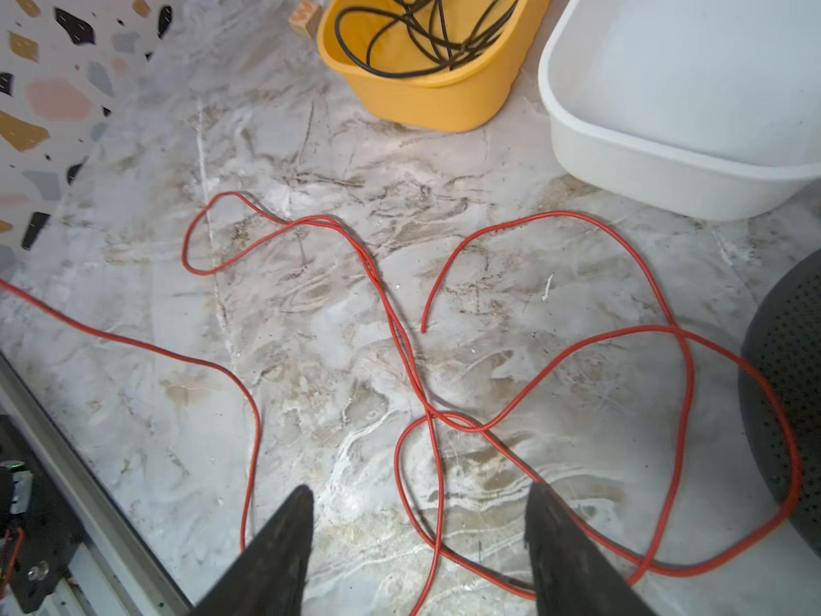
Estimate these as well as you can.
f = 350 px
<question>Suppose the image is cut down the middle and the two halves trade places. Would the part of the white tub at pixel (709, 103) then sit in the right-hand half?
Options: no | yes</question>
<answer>no</answer>
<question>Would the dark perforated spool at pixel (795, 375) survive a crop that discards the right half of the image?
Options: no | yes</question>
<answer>no</answer>
